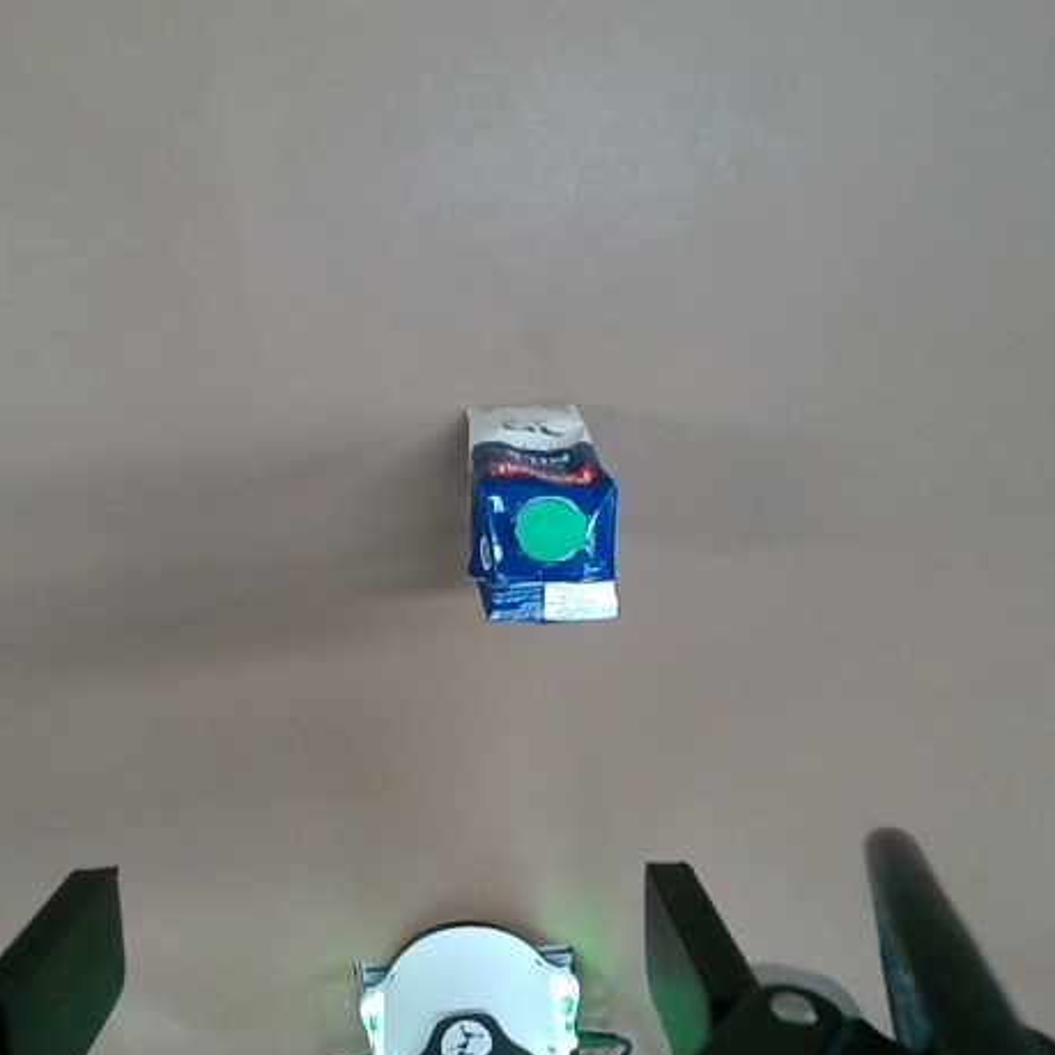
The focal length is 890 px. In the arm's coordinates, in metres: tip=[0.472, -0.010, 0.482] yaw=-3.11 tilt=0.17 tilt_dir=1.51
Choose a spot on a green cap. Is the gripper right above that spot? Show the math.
Green cap: at (552, 527)
Where the gripper would land: (429, 447)
Gap right in the picture ≈ 0.064 m
Gap up in the picture ≈ -0.007 m
Picture right, in the arm's axes = (cos(yaw), sin(yaw)) = (cos(-3.11), sin(-3.11)) = (-1.000, -0.032)
Picture up, in the arm's axes = (-sin(yaw), cos(yaw)) = (0.032, -1.000)
Move = gap right · picture right + gap up · picture up = 0.064 · (-1.000, -0.032) + (-0.007) · (0.032, -1.000) = (-0.064, 0.005) m
Target = tip + move = (0.472, -0.010) + (-0.064, 0.005) = (0.408, -0.005) m
Distance to move = √((-0.064)² + 0.005²) = 0.064 m
Lined up (within 0.02 m)? 0.064 ≥ 0.02, so no
